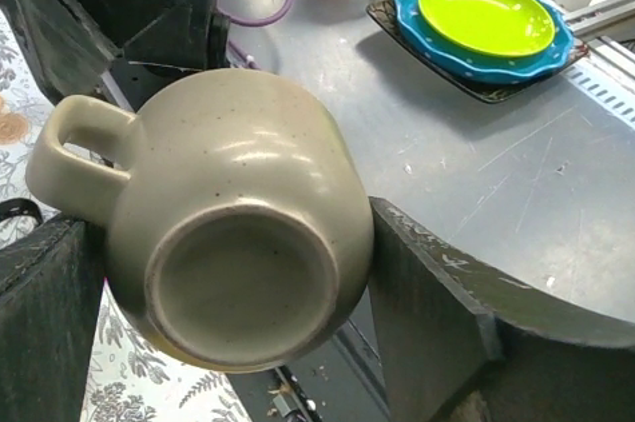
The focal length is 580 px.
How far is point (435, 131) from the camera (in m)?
0.57
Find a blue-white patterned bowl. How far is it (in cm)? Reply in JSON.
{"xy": [495, 71], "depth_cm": 58.6}
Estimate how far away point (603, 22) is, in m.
0.72
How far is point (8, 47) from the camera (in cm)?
61.1
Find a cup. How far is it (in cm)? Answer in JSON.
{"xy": [227, 199], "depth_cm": 10.9}
